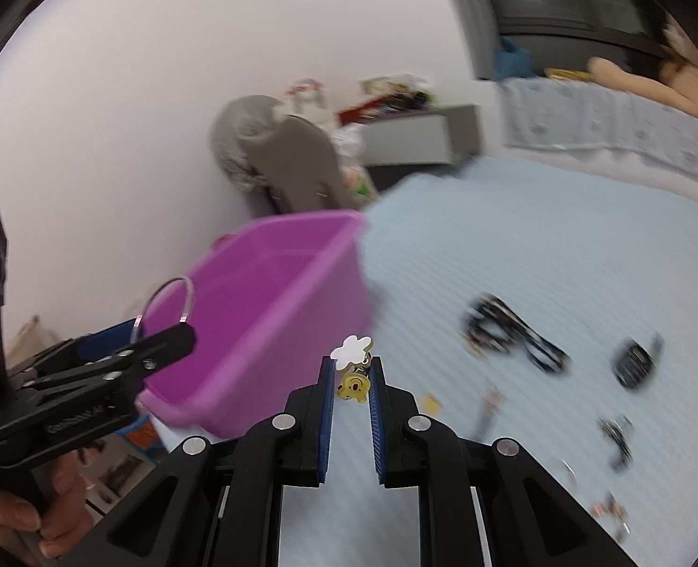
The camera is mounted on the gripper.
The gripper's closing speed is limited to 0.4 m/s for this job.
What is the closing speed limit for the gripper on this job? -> The gripper's closing speed is limited to 0.4 m/s.
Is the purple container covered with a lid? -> No, it's open.
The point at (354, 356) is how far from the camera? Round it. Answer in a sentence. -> The z-distance from the camera to the point at (354, 356) is 12cm.
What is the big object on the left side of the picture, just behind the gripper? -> It is an open purple plastic bin.
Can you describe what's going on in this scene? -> A black gripper is holding a small trinket with a white flower shape and a yellow piece above a pale blue surface. Several small items, including a bundled dark strap, are scattered on the surface, and a purple bin stands to the left. A chair, a cabinet with clutter on top and a window are in the background.
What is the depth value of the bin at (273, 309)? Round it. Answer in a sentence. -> The photo places the bin at (273, 309) at a depth of 26cm.
